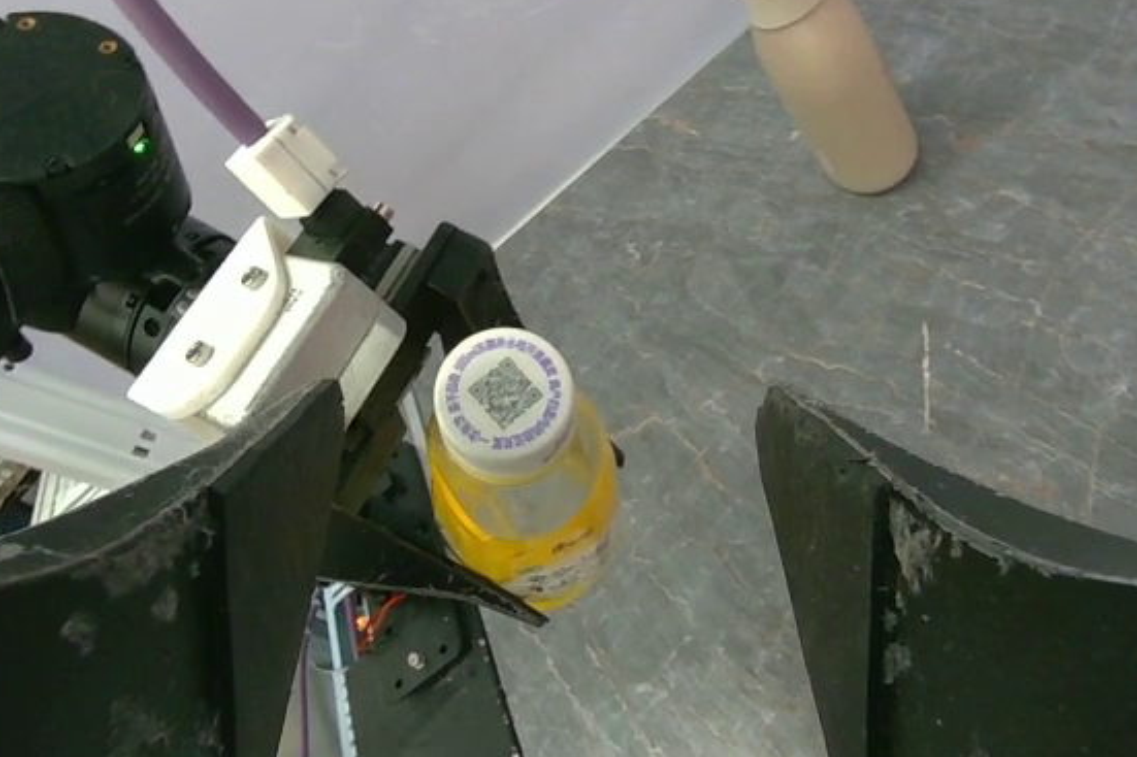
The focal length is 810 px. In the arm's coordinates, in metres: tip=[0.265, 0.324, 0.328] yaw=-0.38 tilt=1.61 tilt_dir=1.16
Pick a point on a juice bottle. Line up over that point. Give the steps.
Juice bottle: at (525, 471)
Going straight down, the gripper lands at: (957, 748)
Error right in the picture ≈ -0.018 m
Error up in the picture ≈ 0.000 m
Picture right, in the arm's axes = (cos(yaw), sin(yaw)) = (cos(-0.38), sin(-0.38)) = (0.929, -0.371)
Picture up, in the arm's axes = (-sin(yaw), cos(yaw)) = (0.371, 0.929)
Move = error right · picture right + error up · picture up = -0.018 · (0.929, -0.371) + 0.000 · (0.371, 0.929) = (-0.017, 0.007) m
Target = tip + move = (0.265, 0.324) + (-0.017, 0.007) = (0.248, 0.331) m
Distance to move = √((-0.017)² + 0.007²) = 0.018 m
Lined up already (within 0.02 m)? 0.018 < 0.02, so yes
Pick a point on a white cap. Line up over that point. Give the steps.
White cap: at (506, 395)
Going straight down, the gripper lands at: (957, 748)
Error right in the picture ≈ -0.014 m
Error up in the picture ≈ 0.011 m
Picture right, in the arm's axes = (cos(yaw), sin(yaw)) = (cos(-0.38), sin(-0.38)) = (0.929, -0.371)
Picture up, in the arm's axes = (-sin(yaw), cos(yaw)) = (0.371, 0.929)
Move = error right · picture right + error up · picture up = -0.014 · (0.929, -0.371) + 0.011 · (0.371, 0.929) = (-0.009, 0.015) m
Target = tip + move = (0.265, 0.324) + (-0.009, 0.015) = (0.256, 0.339) m
Distance to move = √((-0.009)² + 0.015²) = 0.017 m
Lined up already (within 0.02 m)? 0.017 < 0.02, so yes
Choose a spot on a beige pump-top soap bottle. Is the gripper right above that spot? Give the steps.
Beige pump-top soap bottle: at (822, 62)
Going straight down, the gripper lands at: (957, 748)
Error right in the picture ≈ 0.061 m (measured in the arm's xy plane; from this camera angle, the point appears left of the landing spot)
Error up in the picture ≈ 0.318 m
Picture right, in the arm's axes = (cos(yaw), sin(yaw)) = (cos(-0.38), sin(-0.38)) = (0.929, -0.371)
Picture up, in the arm's axes = (-sin(yaw), cos(yaw)) = (0.371, 0.929)
Move = error right · picture right + error up · picture up = 0.061 · (0.929, -0.371) + 0.318 · (0.371, 0.929) = (0.175, 0.273) m
Target = tip + move = (0.265, 0.324) + (0.175, 0.273) = (0.440, 0.597) m
Distance to move = √(0.175² + 0.273²) = 0.324 m
Lined up (within 0.02 m)? 0.324 ≥ 0.02, so no
